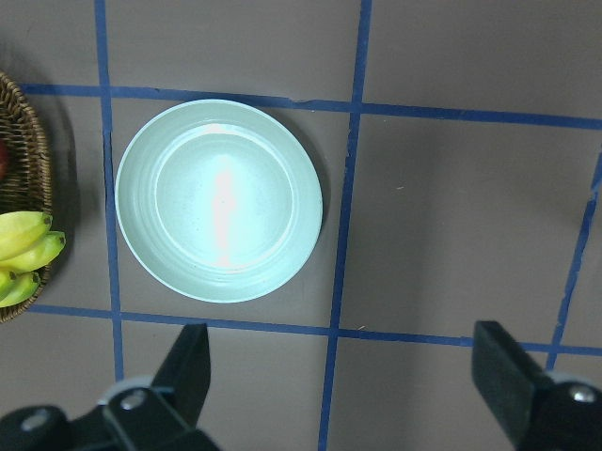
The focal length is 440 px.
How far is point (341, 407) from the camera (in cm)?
49.9
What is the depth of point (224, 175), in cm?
42.2
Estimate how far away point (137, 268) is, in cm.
45.8
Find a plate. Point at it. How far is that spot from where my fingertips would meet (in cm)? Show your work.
Where the fingertips would meet: at (340, 330), depth ≈ 15.9 cm
Plate: at (218, 194), depth ≈ 42.8 cm
Ahead = object depth - fingertip depth = 42.8 - 15.9 = 26.9 cm
Right of the fingertips ≈ -9.9 cm
Down from the fingertips ≈ -6.7 cm
Distance = √(ahead² + right² + down²) = √(26.9² + (-9.9)² + (-6.7)²) = 29.4 cm
